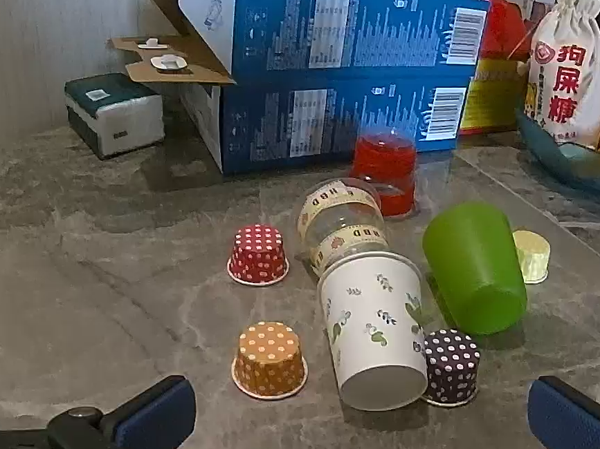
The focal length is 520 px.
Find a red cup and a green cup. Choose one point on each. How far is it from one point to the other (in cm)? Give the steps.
Red cup: pixel (258, 260), depth: about 39.0 cm
Green cup: pixel (470, 251), depth: about 36.8 cm
Gap in the image plane: about 15.7 cm
Depth gap = 39.0 - 36.8 = 2.2 cm
Distance = sqrt(gap in the image plane^2 + depth gap^2) = sqrt(15.7^2 + 2.2^2) = 15.9 cm
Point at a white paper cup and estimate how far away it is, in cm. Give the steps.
Pixel: (369, 295)
Edge pixels: (366, 252), (382, 410)
Apparent size = sqrt((382 - 366)^2 + (410 - 252)^2) = 159 px
True size: about 9.8 cm
Distance from the camera = focal length * true size / apparent size = 520 * 9.8 / 159 = 32.1 cm
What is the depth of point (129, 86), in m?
0.571
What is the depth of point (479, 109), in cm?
68.6
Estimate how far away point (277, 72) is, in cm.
48.3
